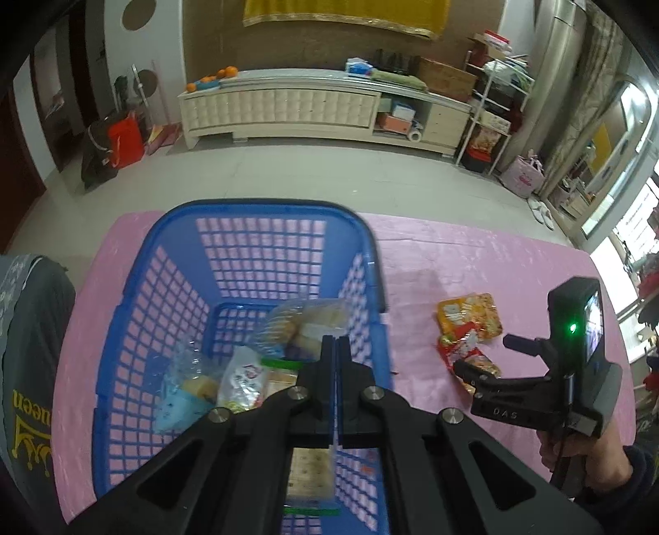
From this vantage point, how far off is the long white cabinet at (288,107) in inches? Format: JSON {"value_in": 42.9}
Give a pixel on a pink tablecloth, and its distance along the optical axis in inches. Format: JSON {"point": [474, 255], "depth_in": 13.5}
